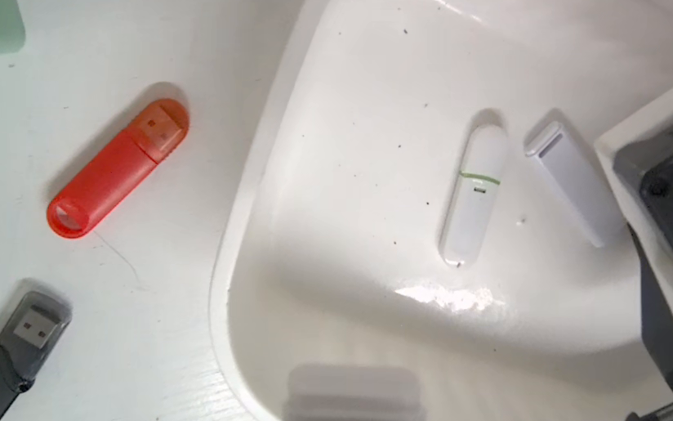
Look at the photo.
Query: From this vantage point, how far off is the point at (150, 301) in millimetres? Leave out the unit.
Result: 230
Query: How far would I have to move to get from the point at (16, 417) to the point at (150, 301) in a straight line in millimetres? Leave out the unit.
Result: 72
Query: How far from the camera would you say the point at (416, 226) is in millimetres? Leave out the unit.
Result: 234
Query: Please tell me the depth of the point at (148, 343) as seen from the camera. In millimetres, please. Leave out the unit.
Result: 234
Query: How far into the scene is the point at (541, 329), counting from the camera in millimetres? Leave out the unit.
Result: 256
Query: Let me check the distance from the point at (546, 97) to the point at (541, 329). In millimetres, please. Leave out the unit.
Result: 102
